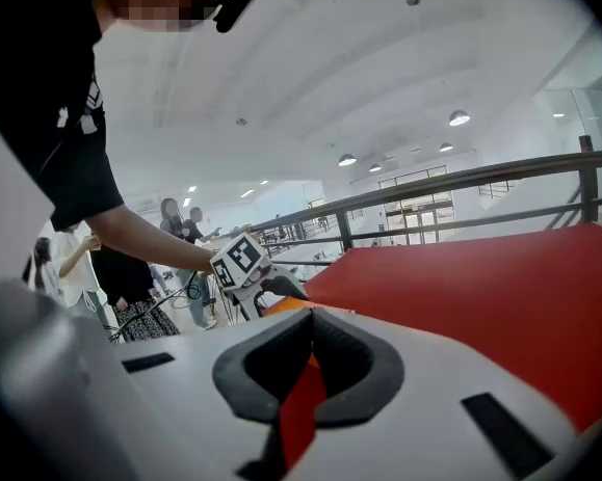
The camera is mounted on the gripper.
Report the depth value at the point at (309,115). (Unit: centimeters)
356.7 centimeters
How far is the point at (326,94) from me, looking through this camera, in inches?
111.1 inches
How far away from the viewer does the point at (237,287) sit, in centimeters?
25.0 centimeters
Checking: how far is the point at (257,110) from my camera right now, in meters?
2.999 meters
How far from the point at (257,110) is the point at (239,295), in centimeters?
430.4 centimeters
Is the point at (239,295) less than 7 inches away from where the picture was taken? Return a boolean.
false
